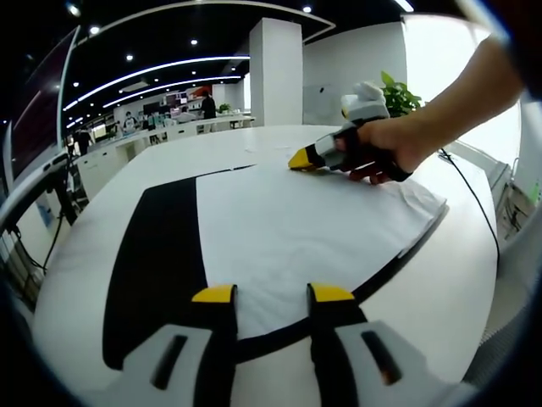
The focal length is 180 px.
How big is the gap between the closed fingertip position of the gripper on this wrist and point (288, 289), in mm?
10

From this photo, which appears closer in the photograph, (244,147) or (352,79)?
(244,147)

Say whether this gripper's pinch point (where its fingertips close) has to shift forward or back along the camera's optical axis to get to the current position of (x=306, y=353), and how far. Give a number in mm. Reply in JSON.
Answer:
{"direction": "back", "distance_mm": 37}

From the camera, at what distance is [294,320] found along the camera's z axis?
97mm

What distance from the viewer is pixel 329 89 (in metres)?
2.693

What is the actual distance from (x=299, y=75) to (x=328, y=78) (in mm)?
668

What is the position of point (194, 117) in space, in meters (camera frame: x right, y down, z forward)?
(-1.992, -2.187, 3.848)

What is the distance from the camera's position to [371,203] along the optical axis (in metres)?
0.207

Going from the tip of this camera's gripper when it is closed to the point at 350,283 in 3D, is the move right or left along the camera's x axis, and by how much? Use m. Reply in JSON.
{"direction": "right", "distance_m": 0.056}

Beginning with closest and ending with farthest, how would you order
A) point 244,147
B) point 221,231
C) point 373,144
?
point 221,231 < point 373,144 < point 244,147

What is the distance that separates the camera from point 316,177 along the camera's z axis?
0.279 metres

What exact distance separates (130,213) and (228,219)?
0.175m

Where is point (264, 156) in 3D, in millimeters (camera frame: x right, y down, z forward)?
(-20, -115, 426)

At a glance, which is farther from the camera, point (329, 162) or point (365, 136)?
point (329, 162)

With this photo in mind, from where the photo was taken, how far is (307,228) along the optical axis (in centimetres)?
17.7

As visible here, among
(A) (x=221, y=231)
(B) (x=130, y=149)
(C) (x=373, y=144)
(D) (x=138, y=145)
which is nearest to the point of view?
(A) (x=221, y=231)

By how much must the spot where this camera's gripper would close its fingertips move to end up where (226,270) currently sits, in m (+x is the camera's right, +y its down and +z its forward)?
(-0.041, -0.003, 0.020)

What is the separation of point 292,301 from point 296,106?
123.81 inches

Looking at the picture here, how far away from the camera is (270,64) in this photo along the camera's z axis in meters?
2.152

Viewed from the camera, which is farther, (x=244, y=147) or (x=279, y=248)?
(x=244, y=147)

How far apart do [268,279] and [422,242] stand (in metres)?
0.180

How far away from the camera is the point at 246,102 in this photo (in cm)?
580.1

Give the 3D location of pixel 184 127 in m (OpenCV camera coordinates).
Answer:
(-1.114, -0.954, 1.903)

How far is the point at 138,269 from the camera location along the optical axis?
0.423 feet

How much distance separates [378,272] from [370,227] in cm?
5.4

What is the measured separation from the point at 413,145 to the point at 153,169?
555 millimetres

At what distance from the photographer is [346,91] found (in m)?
2.413
